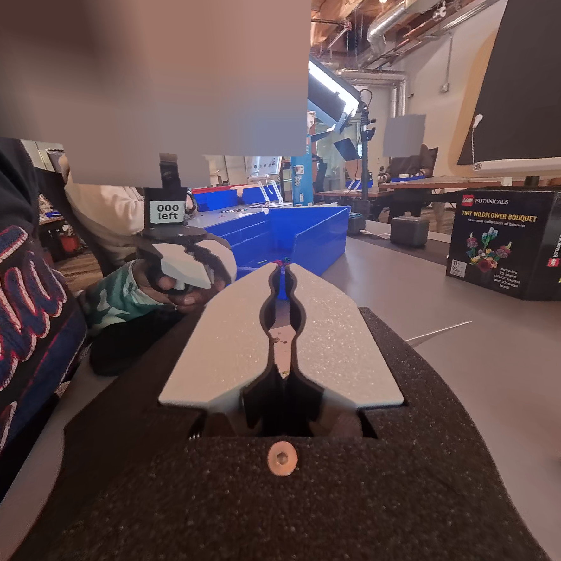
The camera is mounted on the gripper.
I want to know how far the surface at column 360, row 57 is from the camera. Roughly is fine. 439 centimeters
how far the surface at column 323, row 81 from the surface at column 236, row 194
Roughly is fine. 99 centimeters
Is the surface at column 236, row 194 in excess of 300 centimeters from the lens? no
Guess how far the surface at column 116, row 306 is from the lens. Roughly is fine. 33 centimeters
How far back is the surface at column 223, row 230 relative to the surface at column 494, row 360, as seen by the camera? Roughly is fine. 28 centimeters
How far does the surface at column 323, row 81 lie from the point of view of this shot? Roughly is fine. 85 centimeters
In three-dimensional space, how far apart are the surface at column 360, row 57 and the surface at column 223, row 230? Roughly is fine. 559 centimeters
